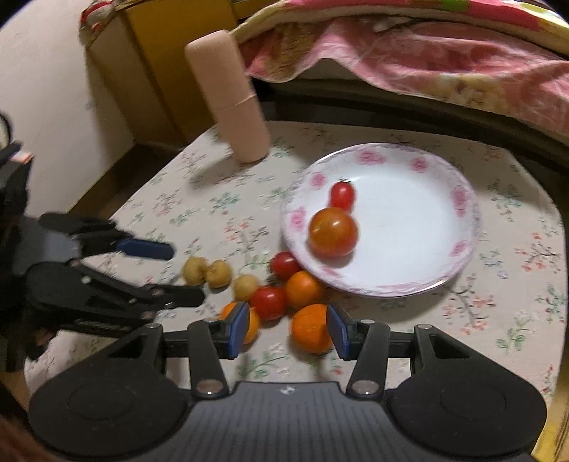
1. Is the tall ribbed pink cylinder at <227, 95> in front of the white floral plate at <466, 220>, as seen from the camera? Write 1 for yes and 0 for no.
0
2. what is distance of the yellow cabinet at <149, 53> to the camera
49.5 centimeters
3. what depth is the large orange-red tomato at <333, 232> at
20.5 centimeters
4. Ranking the surface at <135, 199> and the small red cherry tomato at <342, 195> by distance from the camera, which comes out farther?
the surface at <135, 199>
5. I want the one farther from the camera, the surface at <377, 337> or the surface at <318, 339>.
the surface at <318, 339>
6. Between the surface at <129, 214> and the surface at <132, 172>, which is nearer the lens?
the surface at <129, 214>
7. Find the distance between the surface at <412, 202> and the camera.
24.3 centimeters
